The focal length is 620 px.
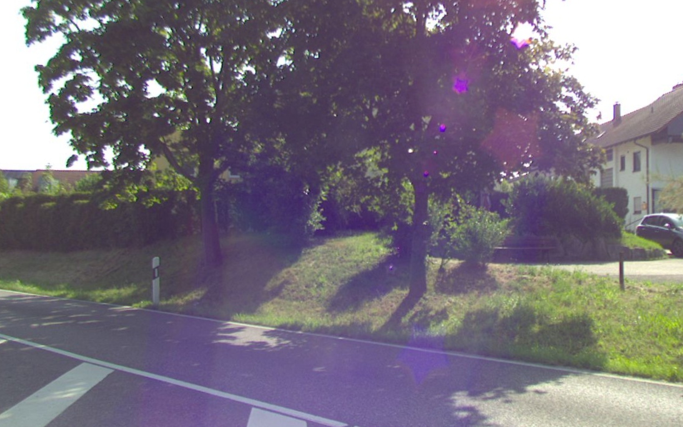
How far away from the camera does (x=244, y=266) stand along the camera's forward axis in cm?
1640

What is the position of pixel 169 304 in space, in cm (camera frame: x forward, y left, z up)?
(1452, 384, -200)

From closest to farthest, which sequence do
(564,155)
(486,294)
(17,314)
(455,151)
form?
(564,155) → (455,151) → (486,294) → (17,314)

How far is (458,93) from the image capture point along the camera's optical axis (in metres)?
10.7

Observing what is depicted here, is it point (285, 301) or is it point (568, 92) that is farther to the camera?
point (285, 301)

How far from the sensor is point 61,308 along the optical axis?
1383cm

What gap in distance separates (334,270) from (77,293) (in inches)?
314

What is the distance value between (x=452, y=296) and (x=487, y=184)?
7.33 ft

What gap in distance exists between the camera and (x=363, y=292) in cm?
1257

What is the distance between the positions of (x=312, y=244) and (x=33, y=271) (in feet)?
41.2

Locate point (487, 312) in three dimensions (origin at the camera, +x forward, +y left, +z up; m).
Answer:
(10.08, -2.42, -1.59)

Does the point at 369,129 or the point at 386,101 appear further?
the point at 386,101

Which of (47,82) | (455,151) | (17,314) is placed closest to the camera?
(455,151)

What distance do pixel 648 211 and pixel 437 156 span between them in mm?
32496

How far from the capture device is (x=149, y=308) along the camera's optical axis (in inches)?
534

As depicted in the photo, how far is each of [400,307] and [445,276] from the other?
238 cm

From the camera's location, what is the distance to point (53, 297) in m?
17.1

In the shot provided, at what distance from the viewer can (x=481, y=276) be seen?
12867 millimetres

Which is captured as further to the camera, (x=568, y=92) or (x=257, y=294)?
(x=257, y=294)

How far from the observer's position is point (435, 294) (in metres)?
11.8

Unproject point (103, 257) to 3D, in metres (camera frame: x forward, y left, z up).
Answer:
(22.34, 8.11, -1.49)

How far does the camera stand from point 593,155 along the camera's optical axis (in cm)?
1109

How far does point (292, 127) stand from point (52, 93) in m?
6.77
